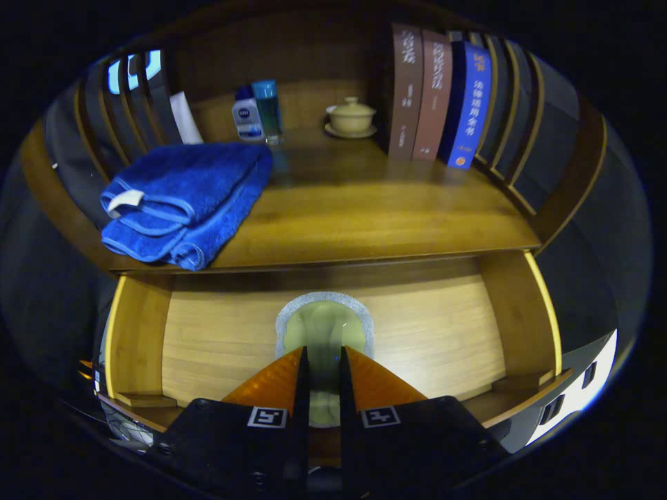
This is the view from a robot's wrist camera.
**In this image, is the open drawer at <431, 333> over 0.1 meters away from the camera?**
yep

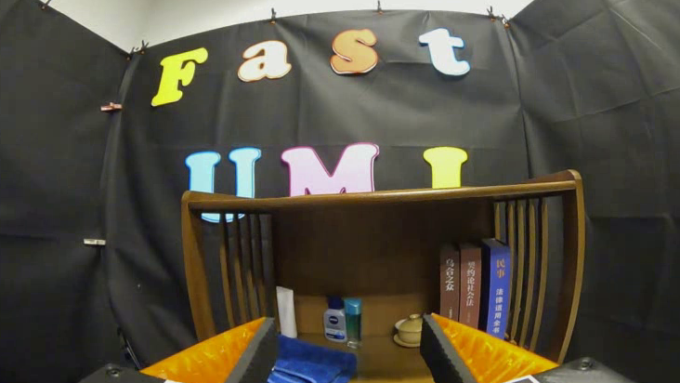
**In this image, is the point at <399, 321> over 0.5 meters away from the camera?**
yep

